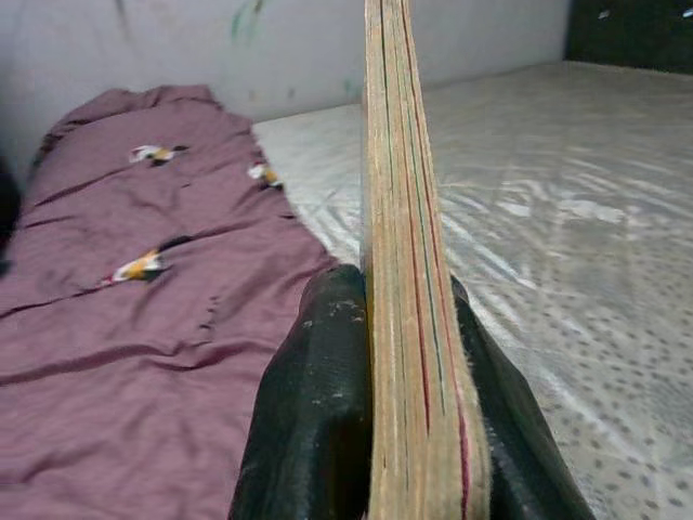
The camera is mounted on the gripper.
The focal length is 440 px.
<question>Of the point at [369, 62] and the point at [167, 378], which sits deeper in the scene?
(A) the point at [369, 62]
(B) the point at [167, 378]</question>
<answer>B</answer>
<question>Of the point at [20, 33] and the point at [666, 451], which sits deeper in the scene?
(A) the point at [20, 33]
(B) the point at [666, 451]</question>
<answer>A</answer>
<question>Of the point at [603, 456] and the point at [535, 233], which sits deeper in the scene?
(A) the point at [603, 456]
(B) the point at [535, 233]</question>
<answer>B</answer>
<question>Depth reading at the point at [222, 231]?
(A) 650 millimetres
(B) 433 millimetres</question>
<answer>A</answer>
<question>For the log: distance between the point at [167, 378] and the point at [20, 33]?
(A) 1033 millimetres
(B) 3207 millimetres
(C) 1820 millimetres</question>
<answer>A</answer>
